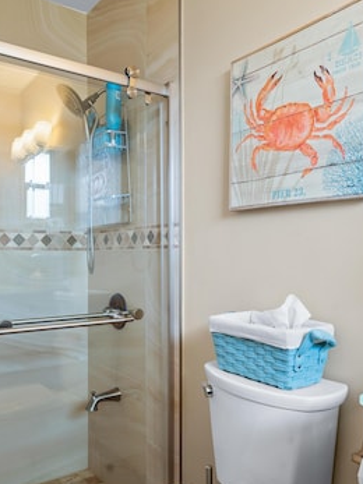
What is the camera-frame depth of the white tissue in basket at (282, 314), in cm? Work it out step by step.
Edges: (252, 322), (299, 299)
Real size across the view ≈ 13.6 cm
Size in the image = sqrt((299 - 252)^2 + (322 - 299)^2) = 52 px
Focal length ≈ 400 px
Depth = focal length * real size / size in the image = 400 * 13.6 / 52 = 104.6 cm
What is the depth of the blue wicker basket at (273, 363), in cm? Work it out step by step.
Edges: (213, 347), (334, 346)
Real size across the view ≈ 30.7 cm
Size in the image = sqrt((334 - 213)^2 + (347 - 346)^2) = 121 px
Depth = focal length * real size / size in the image = 400 * 30.7 / 121 = 101.5 cm
